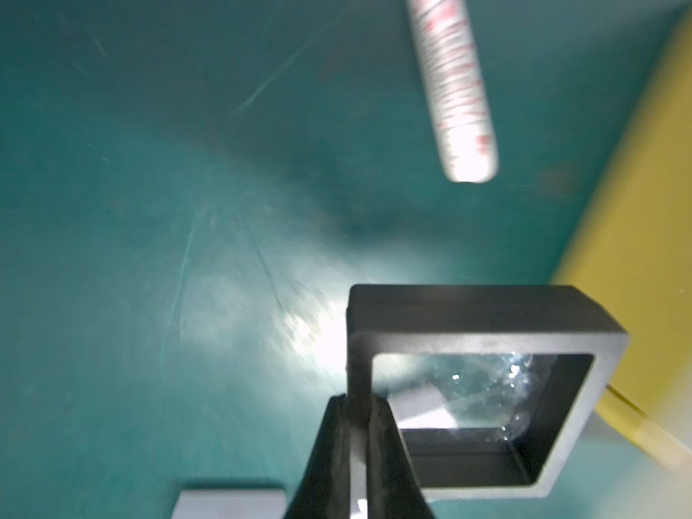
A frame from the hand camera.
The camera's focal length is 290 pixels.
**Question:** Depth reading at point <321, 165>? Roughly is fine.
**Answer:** 13 cm

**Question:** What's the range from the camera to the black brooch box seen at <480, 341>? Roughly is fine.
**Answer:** 7 cm

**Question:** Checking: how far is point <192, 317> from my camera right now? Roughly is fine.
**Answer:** 15 cm

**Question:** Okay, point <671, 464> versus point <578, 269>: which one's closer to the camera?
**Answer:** Point <671, 464>

